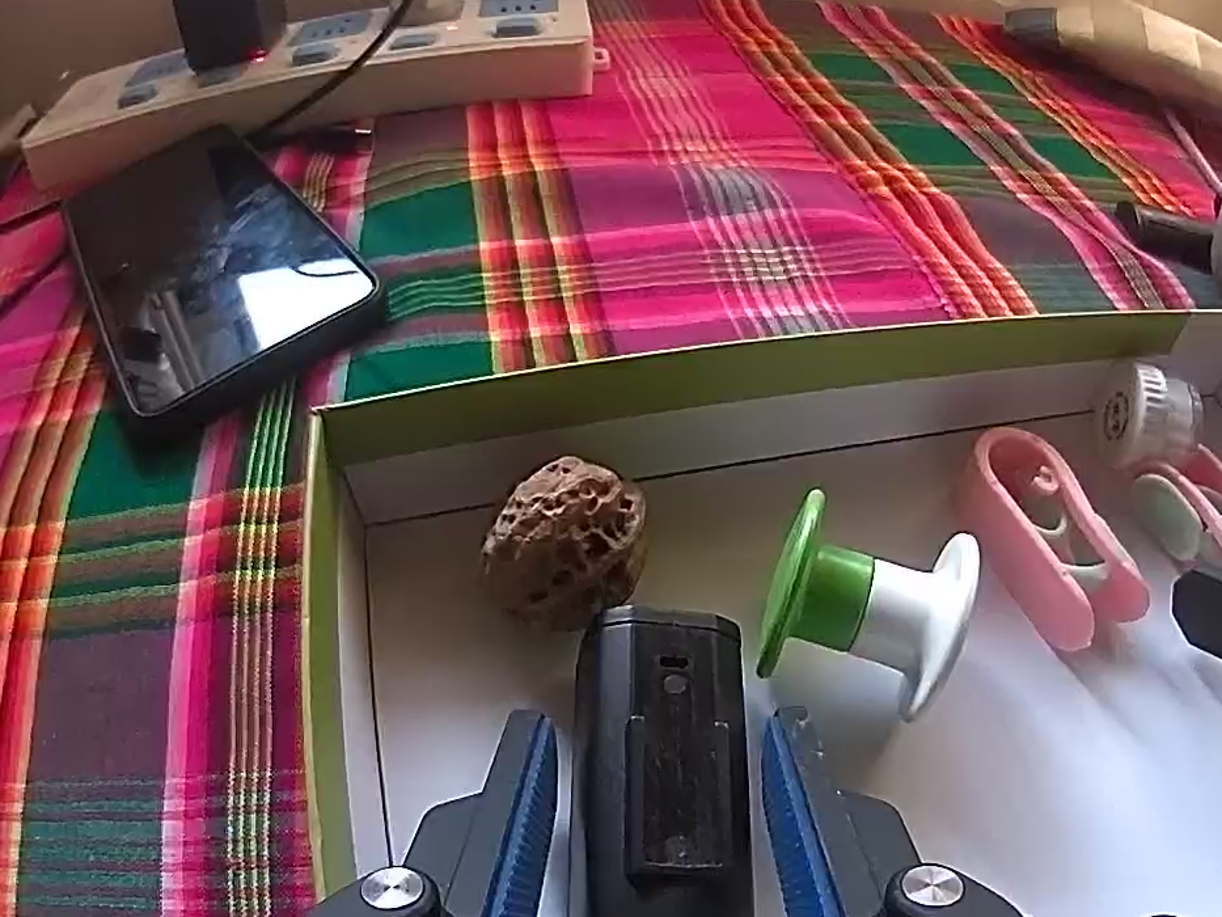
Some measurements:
**Approaching the brown pitted nut near 563,539 to sweep it over to the green-and-white spool: come at it from the right or left, in camera terms?**
Left

**If the robot must leave behind whichever item appears nearer the top of the photo, which of the green-and-white spool or the phone does it take?**
The green-and-white spool

**If a person looks straight into the lens, is the phone on their left side relative to the brown pitted nut near 563,539?**
No

**If the green-and-white spool and the phone swapped places, on which side of the phone would the green-and-white spool then be in the image, right or left?**
Left

**If the photo were flipped upside down, which of the phone or the green-and-white spool would end up nearer the top edge?**
The green-and-white spool

**If the camera's view of one object were obstructed by the other after lining them up, which would be doing the obstructing, the green-and-white spool or the phone?**
The green-and-white spool

